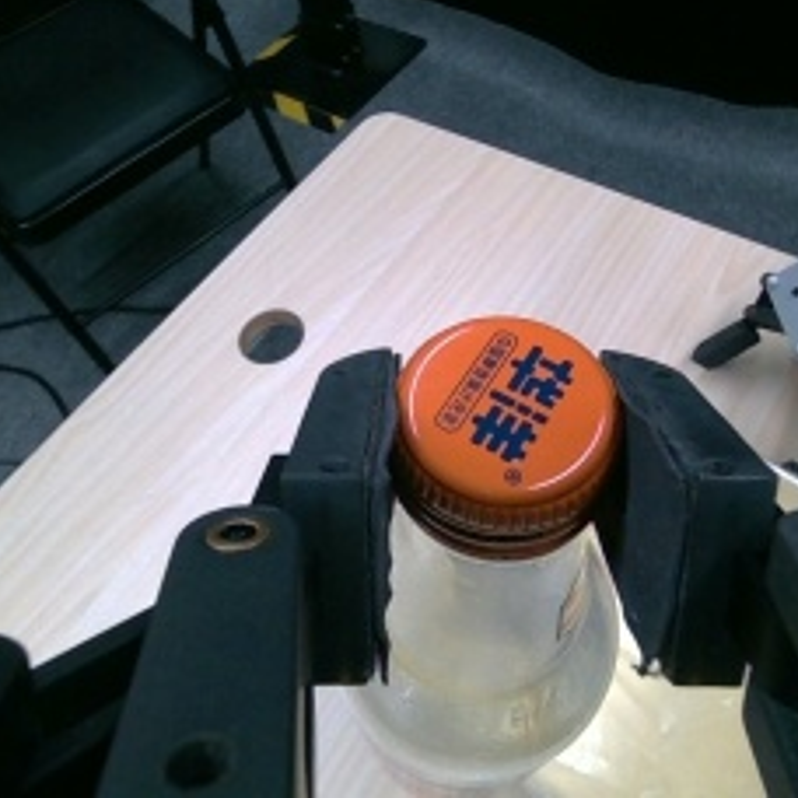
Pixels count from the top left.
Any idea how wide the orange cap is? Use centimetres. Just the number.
2.5

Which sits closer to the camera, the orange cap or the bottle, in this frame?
orange cap

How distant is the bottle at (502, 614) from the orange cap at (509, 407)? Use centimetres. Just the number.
3.8

